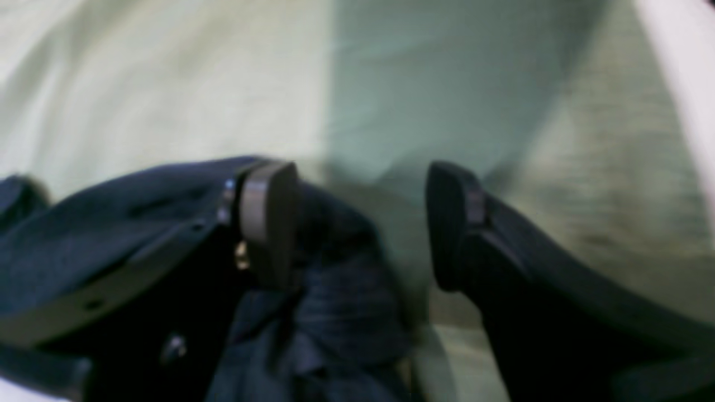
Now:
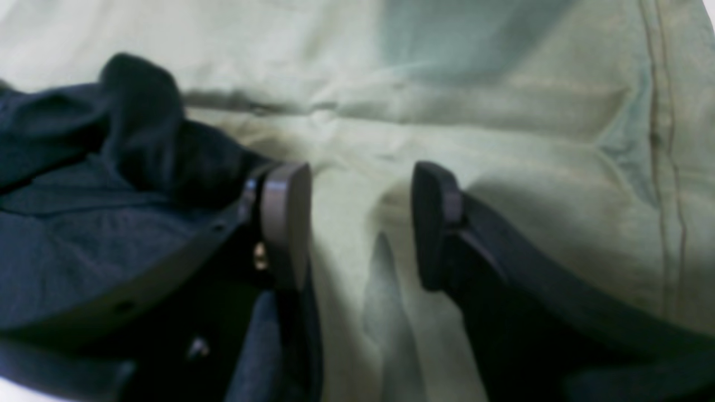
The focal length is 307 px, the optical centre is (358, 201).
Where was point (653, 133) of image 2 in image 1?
hidden
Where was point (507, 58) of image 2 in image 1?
hidden
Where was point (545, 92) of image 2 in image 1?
hidden
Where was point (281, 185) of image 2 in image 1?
moved
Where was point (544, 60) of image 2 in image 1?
hidden
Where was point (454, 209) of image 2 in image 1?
on the gripper
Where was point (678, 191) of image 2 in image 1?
hidden
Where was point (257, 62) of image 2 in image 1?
hidden
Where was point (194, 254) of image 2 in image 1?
on the gripper
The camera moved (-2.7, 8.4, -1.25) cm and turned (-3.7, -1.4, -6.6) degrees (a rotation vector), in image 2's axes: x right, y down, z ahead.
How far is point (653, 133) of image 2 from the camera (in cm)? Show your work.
Same point in image 1: hidden, so can't triangulate
Depth ≈ 13.9 cm
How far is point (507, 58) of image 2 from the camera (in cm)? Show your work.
Same point in image 1: hidden, so can't triangulate
Depth ≈ 15.6 cm
